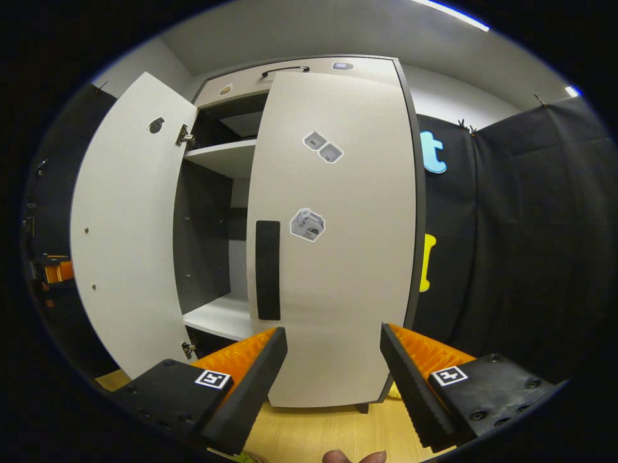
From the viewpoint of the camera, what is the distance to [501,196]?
0.65m

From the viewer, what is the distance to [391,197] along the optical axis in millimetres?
287

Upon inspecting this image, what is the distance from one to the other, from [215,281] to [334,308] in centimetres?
43.8

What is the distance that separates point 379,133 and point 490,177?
0.92 metres

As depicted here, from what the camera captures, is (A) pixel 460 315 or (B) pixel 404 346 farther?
(A) pixel 460 315

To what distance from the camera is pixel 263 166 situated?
0.995 ft

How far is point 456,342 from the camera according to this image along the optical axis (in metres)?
0.77

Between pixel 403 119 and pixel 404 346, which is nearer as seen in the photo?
pixel 404 346

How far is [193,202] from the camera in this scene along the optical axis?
45.9 centimetres

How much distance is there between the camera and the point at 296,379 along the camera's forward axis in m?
0.31

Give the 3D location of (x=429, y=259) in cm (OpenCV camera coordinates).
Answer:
(56.3, 14.9, 84.7)

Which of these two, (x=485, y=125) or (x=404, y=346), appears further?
(x=485, y=125)

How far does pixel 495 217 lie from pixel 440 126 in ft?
2.14

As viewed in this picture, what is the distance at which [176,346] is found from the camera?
33.8cm

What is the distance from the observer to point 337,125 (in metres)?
0.29

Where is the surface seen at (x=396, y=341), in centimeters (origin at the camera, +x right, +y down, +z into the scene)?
(5.2, 7.8, 10.3)

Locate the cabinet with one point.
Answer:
(295, 64)

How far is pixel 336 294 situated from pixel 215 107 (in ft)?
1.75
